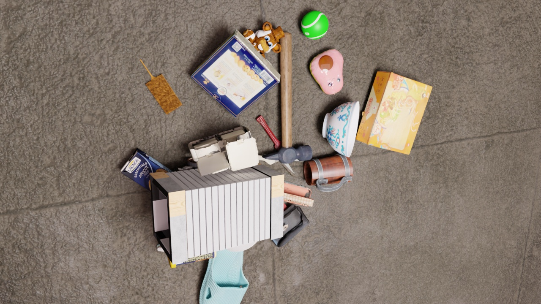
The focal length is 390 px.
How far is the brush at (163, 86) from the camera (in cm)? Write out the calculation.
Edges: (140, 59), (174, 109)
Actual size across the line of sight ≈ 13.7 cm
Size in pixels = √((174 − 140)² + (109 − 59)²) = 60 px
Distance from the camera = focal length × actual size / size in pixels = 390 × 13.7 / 60 = 89.0 cm
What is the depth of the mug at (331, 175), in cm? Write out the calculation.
Edges: (303, 171), (353, 171)
Actual size across the line of sight ≈ 13.1 cm
Size in pixels = 353 − 303 = 50 px
Distance from the camera = focal length × actual size / size in pixels = 390 × 13.1 / 50 = 102.2 cm
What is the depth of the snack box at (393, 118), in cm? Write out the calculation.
Edges: (405, 77), (380, 148)
Actual size across the line of sight ≈ 20.5 cm
Size in pixels = √((405 − 380)² + (148 − 77)²) = 75 px
Distance from the camera = focal length × actual size / size in pixels = 390 × 20.5 / 75 = 106.6 cm
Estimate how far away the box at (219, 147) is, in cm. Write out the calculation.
Edges: (193, 160), (255, 140)
Actual size across the line of sight ≈ 14.6 cm
Size in pixels = √((255 − 193)² + (160 − 140)²) = 65 px
Distance from the camera = focal length × actual size / size in pixels = 390 × 14.6 / 65 = 87.6 cm
